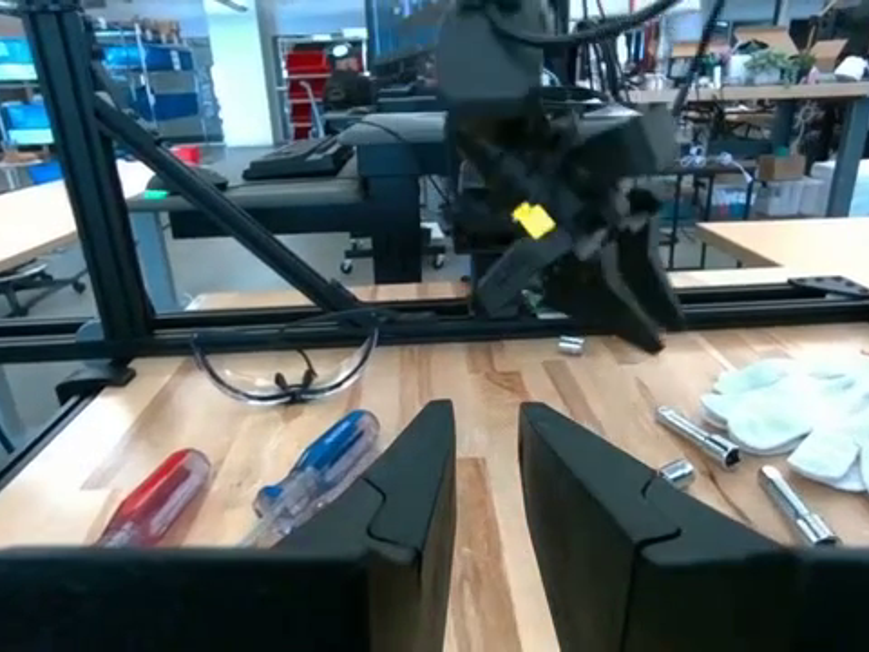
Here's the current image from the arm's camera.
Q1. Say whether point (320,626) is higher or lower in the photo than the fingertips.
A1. lower

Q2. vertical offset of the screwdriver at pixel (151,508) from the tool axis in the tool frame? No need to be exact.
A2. 15 centimeters down

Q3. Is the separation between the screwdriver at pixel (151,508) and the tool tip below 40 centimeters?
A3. yes

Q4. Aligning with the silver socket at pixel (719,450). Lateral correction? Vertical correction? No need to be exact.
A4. 17 centimeters right / 15 centimeters down

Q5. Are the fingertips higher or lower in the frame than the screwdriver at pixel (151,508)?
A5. higher

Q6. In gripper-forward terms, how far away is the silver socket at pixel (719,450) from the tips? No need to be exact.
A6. 23 centimeters

